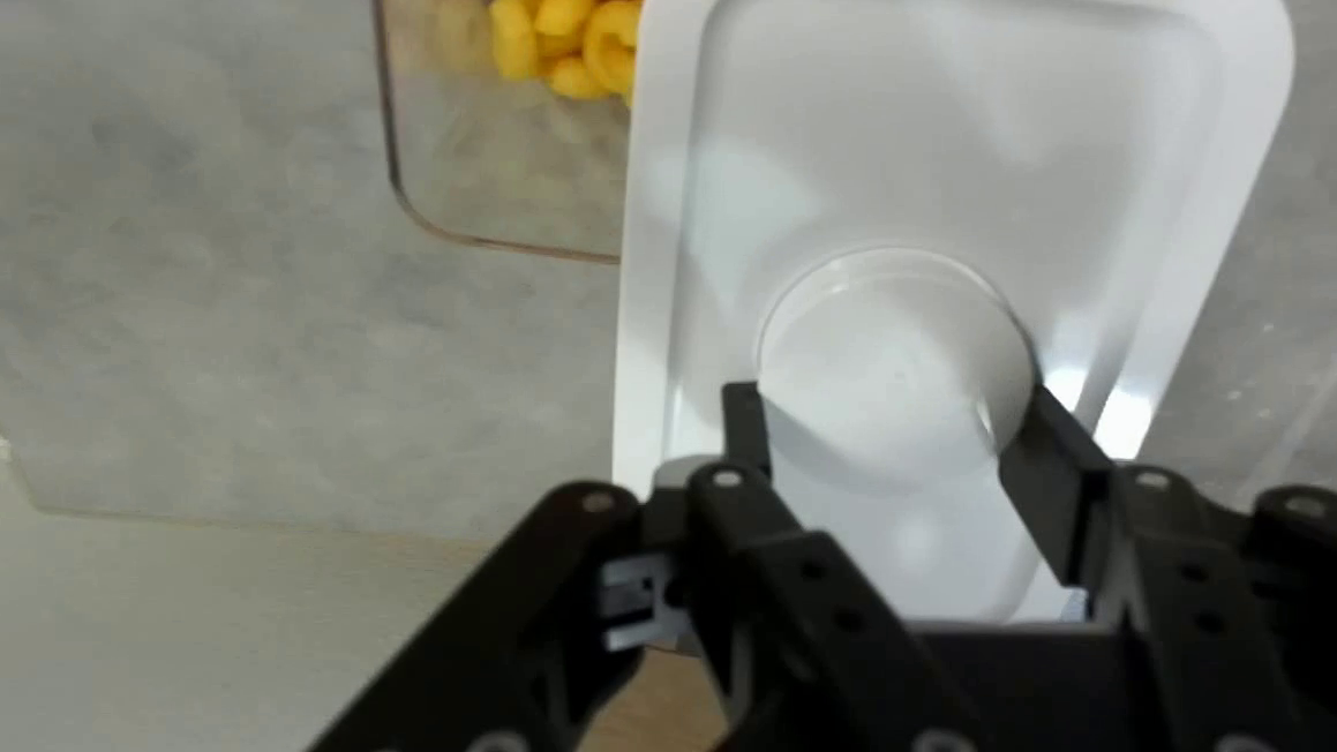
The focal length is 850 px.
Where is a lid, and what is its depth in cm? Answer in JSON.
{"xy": [961, 104], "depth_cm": 13.8}
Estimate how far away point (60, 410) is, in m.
0.552
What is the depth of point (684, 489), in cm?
12.6
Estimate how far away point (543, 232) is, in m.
0.464
